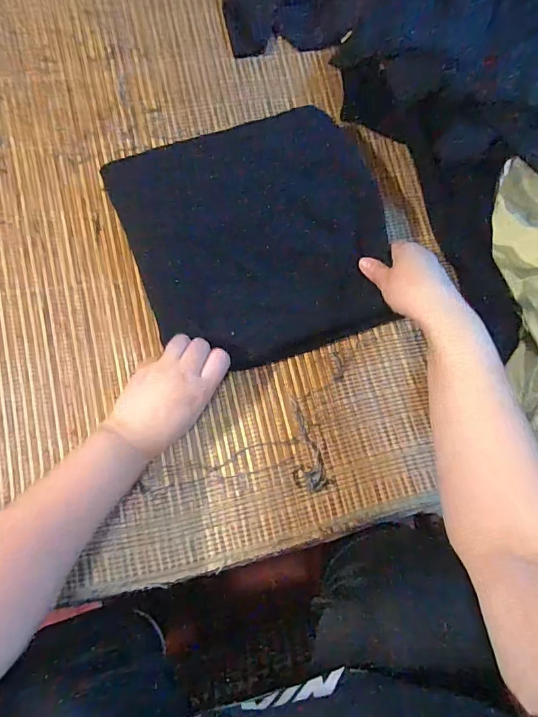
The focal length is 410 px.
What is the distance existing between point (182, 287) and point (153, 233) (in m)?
0.06

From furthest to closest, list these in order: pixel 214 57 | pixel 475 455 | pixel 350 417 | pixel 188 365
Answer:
pixel 214 57 > pixel 350 417 > pixel 188 365 > pixel 475 455

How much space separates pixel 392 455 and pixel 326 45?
1.582 feet

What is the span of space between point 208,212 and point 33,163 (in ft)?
0.64

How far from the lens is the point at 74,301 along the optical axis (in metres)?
0.42

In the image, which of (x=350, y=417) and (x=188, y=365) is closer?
(x=188, y=365)

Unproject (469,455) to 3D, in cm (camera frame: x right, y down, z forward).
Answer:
(15.4, 7.4, 31.6)

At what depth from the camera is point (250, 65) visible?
480mm

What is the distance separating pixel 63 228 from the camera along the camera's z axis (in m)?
0.43

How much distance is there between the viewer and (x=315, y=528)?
0.39 m

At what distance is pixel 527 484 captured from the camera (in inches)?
11.58

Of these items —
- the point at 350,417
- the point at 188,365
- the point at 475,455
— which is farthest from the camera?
the point at 350,417

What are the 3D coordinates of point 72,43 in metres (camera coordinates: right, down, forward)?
(-0.216, -0.347, 0.452)

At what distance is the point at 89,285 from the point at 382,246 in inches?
12.04

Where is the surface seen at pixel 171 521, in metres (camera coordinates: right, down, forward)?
(-0.090, 0.152, 0.382)

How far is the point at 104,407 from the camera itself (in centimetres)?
40.3

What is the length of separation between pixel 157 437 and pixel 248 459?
102 mm

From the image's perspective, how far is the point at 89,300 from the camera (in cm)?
42.2

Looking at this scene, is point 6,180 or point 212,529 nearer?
point 212,529

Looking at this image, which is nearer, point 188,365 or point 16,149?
point 188,365

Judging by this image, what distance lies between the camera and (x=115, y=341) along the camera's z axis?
16.44 inches

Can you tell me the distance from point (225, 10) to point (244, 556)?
59.6 centimetres

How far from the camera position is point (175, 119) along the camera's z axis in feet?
1.51
